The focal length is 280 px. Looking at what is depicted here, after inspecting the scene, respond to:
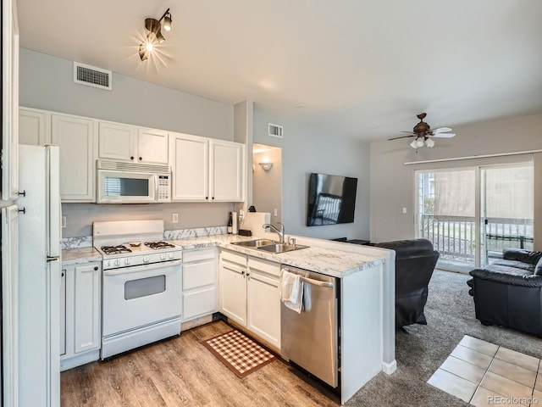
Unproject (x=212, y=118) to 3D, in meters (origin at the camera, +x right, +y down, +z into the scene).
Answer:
(-0.85, -1.22, 3.98)

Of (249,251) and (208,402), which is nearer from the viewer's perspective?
(208,402)

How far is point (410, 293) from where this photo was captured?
291cm

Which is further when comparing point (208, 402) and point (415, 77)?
point (415, 77)

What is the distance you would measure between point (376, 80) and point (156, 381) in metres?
3.83

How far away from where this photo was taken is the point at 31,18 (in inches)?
87.1

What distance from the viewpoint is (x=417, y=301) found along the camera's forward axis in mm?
2979

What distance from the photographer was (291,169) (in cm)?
504

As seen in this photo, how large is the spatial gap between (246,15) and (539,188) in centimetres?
542

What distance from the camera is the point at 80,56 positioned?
279 cm

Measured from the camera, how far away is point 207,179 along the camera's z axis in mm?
3588

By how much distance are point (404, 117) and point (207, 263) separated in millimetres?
4083

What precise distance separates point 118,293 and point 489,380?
3.30 m

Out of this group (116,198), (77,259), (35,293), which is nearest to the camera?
(35,293)

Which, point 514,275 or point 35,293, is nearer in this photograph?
point 35,293

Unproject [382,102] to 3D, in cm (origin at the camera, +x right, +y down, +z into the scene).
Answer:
(164, -149, 407)

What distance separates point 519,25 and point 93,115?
4.09m

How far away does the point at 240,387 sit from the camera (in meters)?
2.18

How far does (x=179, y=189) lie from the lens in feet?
11.0

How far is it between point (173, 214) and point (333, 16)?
2790 millimetres

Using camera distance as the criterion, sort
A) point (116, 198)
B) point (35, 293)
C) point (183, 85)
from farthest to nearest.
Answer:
point (183, 85), point (116, 198), point (35, 293)

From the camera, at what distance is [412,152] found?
612 centimetres

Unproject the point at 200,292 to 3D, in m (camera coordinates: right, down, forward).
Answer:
(-0.81, 1.02, 3.19)
